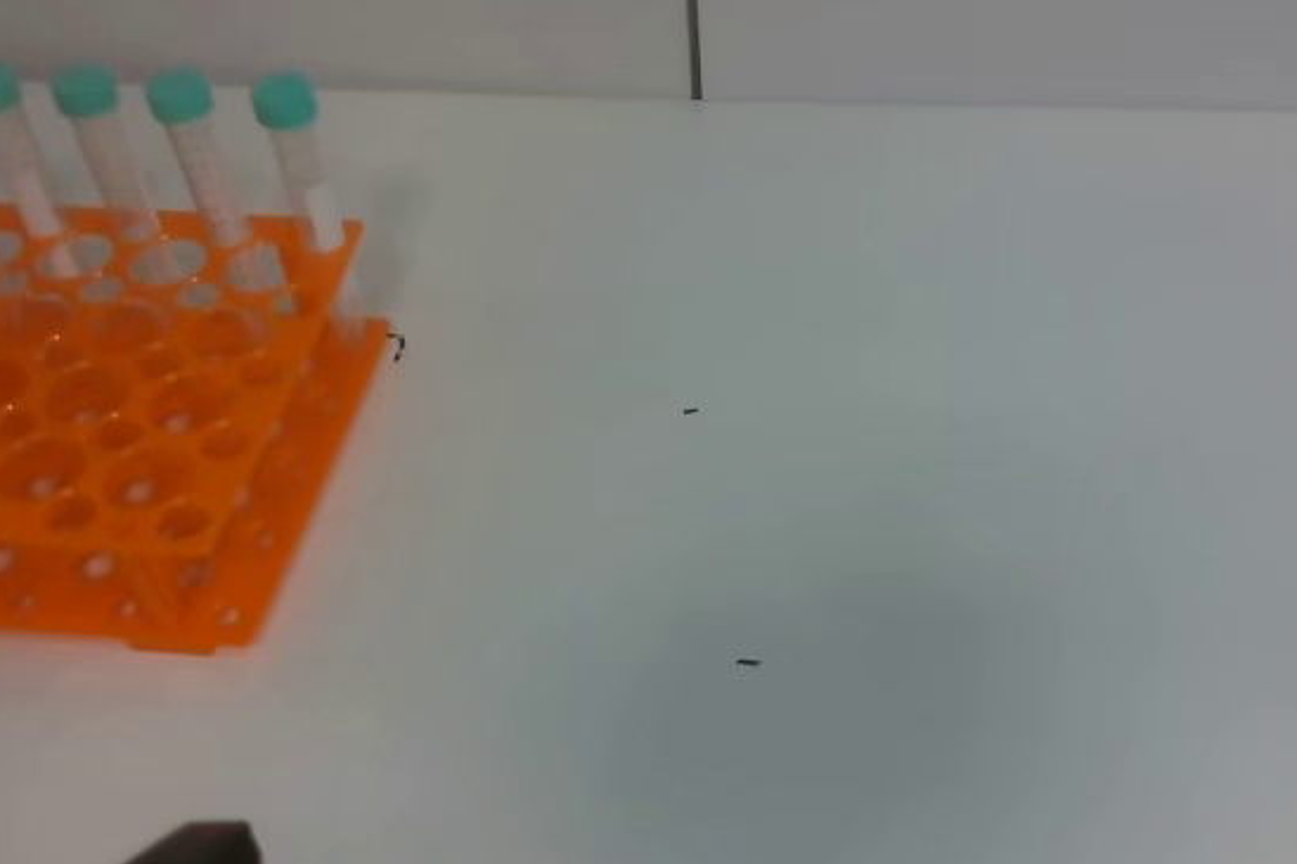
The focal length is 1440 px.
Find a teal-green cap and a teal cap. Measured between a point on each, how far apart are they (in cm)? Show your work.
Teal-green cap: at (285, 105), depth: about 48.0 cm
Teal cap: at (86, 88), depth: about 48.0 cm
Difference across the image: about 6.6 cm
Depth difference = 48.0 - 48.0 = 0.0 cm
Total distance = sqrt(difference across the image^2 + depth difference^2) = sqrt(6.6^2 + 0.0^2) = 6.6 cm
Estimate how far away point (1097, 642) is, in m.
0.48
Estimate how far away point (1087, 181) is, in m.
0.65
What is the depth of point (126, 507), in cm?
44.0
